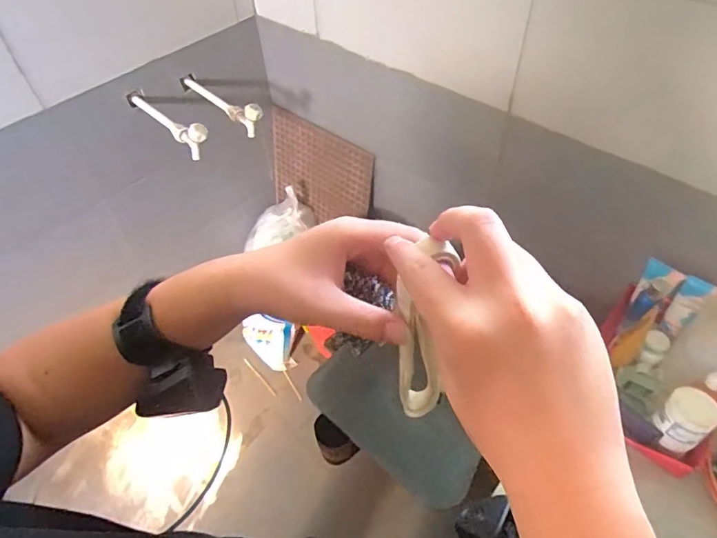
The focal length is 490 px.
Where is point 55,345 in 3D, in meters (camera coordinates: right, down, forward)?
(-0.224, 0.056, 0.362)

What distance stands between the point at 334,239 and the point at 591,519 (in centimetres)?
19.0

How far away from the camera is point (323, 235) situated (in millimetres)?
300

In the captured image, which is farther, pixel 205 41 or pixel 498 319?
pixel 205 41

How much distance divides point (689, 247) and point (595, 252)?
0.20 metres

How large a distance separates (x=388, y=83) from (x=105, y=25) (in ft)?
2.32

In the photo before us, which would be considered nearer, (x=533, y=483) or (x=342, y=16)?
(x=533, y=483)

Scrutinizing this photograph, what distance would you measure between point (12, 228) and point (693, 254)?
168.2cm

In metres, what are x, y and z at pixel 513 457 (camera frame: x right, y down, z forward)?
(0.068, 0.083, 0.215)

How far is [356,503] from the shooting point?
1.38m

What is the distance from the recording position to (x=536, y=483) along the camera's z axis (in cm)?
21.2

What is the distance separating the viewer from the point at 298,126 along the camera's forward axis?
5.530 ft

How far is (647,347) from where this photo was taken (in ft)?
3.36

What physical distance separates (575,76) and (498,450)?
0.99 metres

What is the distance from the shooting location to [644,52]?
0.91 m

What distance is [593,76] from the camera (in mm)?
988

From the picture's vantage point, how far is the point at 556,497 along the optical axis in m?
0.21

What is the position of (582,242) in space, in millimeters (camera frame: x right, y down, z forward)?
(567, -67, 1242)

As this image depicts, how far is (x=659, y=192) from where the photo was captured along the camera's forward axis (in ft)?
3.58

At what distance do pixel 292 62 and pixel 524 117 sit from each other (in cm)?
78.4

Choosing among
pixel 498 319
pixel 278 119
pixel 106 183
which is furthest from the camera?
pixel 278 119

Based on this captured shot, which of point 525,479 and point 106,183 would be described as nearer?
point 525,479

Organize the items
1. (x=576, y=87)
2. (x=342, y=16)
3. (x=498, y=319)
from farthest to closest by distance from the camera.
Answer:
1. (x=342, y=16)
2. (x=576, y=87)
3. (x=498, y=319)
